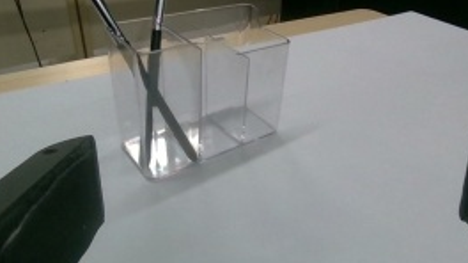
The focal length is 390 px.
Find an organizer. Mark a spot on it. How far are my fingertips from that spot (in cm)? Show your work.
Where the fingertips would meet: pixel (276, 149), depth ~ 11.4 cm
Organizer: pixel (197, 103), depth ~ 26.9 cm
Forward = object depth - fingertip depth = 26.9 - 11.4 = 15.5 cm
Right of the fingertips ~ -4.2 cm
Down from the fingertips ~ -2.2 cm
Total distance = sqrt(forward**2 + right**2 + down**2) = sqrt(15.5**2 + (-4.2)**2 + (-2.2)**2) = 16.2 cm
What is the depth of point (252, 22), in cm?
33.0
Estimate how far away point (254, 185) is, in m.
0.28
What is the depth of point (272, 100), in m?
0.32
